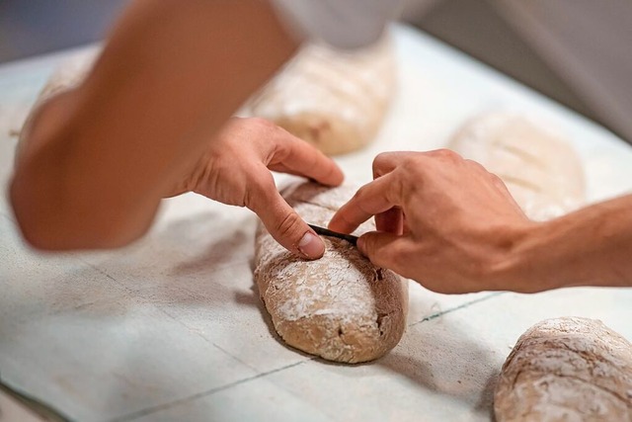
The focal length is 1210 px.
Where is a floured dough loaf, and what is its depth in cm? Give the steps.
Pixel: (330, 290)
Endpoints: (284, 195), (375, 357)
Apparent size = sqrt((375 - 284)^2 + (357 - 195)^2) = 186 px
True size: about 16.0 cm
Distance = focal length * true size / apparent size = 1210 * 16.0 / 186 = 104.1 cm
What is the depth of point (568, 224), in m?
0.93
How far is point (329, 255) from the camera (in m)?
1.07
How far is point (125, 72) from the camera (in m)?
0.83
